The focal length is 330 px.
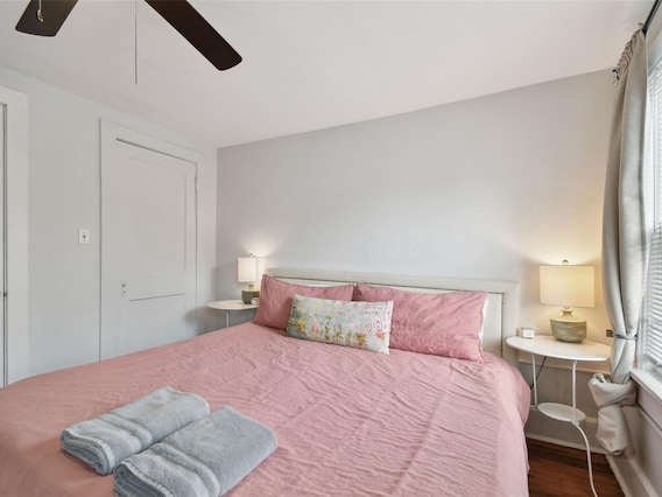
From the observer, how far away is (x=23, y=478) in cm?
86

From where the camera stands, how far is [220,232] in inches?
144

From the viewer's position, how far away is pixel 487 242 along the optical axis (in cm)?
244

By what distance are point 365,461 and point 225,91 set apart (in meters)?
2.38

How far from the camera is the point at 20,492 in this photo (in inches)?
33.4

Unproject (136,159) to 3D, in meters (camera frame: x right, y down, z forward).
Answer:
(-1.71, -0.78, 2.84)

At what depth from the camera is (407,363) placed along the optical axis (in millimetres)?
1879

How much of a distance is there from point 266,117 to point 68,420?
7.96ft

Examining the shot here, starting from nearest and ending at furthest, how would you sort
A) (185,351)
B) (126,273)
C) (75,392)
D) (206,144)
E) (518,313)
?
1. (75,392)
2. (185,351)
3. (518,313)
4. (126,273)
5. (206,144)

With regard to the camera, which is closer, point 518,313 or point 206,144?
point 518,313

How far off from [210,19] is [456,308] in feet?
6.96

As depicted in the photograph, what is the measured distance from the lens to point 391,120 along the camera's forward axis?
2777mm

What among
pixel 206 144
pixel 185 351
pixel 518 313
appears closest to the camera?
pixel 185 351

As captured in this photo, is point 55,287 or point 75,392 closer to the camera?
point 75,392

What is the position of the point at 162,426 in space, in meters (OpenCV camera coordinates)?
(-0.52, 0.54, 0.99)

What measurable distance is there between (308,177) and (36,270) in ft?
7.23

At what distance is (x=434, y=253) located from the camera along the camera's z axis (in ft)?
8.57

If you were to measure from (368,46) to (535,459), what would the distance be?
2596mm

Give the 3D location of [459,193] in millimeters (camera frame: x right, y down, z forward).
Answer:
(959, -414, 2533)

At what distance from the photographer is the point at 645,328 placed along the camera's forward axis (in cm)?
175

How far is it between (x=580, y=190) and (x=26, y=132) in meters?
3.66

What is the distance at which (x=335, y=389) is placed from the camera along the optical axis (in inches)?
60.0
